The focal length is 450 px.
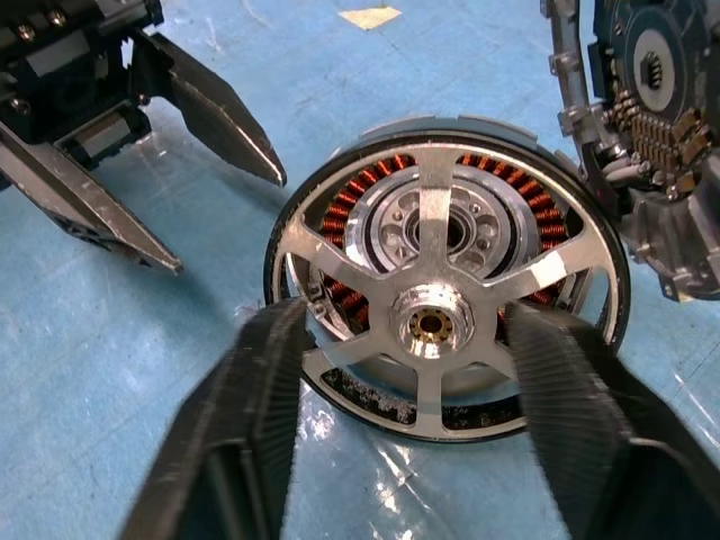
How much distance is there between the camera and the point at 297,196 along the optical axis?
11.2cm

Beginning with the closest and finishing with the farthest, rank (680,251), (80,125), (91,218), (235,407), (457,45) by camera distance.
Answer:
1. (235,407)
2. (680,251)
3. (91,218)
4. (80,125)
5. (457,45)

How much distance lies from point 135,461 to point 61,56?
0.428ft

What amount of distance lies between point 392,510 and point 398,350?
1.96 inches

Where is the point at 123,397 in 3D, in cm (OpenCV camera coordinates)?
(-8.1, 4.4, 15.4)

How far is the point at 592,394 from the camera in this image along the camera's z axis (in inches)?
2.61

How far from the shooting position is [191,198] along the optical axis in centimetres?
19.8

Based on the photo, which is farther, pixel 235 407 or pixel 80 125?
pixel 80 125

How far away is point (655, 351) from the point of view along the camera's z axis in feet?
0.46

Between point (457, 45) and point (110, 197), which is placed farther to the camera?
point (457, 45)

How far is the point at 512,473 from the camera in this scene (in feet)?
0.41

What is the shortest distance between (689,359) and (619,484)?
10.4 cm

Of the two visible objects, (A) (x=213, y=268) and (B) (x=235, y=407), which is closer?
(B) (x=235, y=407)

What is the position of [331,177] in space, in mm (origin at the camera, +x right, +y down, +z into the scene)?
(-6, -23, 108)

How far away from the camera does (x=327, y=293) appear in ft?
0.40

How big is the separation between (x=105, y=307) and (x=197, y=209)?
0.180 ft

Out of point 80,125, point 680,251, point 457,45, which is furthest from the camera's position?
point 457,45

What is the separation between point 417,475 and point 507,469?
0.03m

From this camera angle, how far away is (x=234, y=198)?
0.639 ft

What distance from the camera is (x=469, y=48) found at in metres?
0.23

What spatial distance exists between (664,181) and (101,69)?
17.2 centimetres

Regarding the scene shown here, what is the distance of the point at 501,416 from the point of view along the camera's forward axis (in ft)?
0.41

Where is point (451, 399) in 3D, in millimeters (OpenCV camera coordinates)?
(28, 37, 128)
